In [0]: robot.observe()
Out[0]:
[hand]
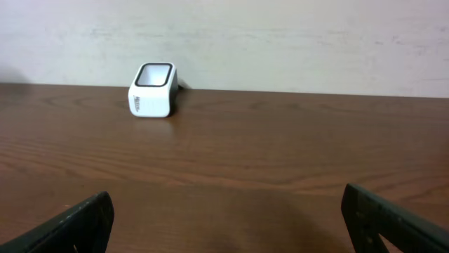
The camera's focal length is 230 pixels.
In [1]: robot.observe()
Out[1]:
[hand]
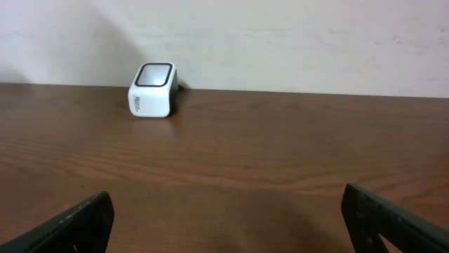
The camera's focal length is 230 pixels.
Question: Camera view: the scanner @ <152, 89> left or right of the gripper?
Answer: Hmm, left.

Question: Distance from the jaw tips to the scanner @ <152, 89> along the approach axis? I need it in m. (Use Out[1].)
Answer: 0.378m along the approach axis.

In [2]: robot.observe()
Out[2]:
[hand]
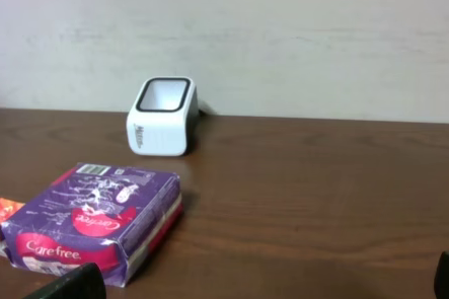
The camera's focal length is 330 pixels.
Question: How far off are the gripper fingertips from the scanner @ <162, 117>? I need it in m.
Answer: 0.406m, roughly.

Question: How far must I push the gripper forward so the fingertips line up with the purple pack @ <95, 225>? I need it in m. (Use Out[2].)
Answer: Around 0.157m to go.

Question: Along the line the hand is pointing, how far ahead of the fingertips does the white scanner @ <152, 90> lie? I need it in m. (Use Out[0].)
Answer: The white scanner @ <152, 90> is 0.377m ahead.

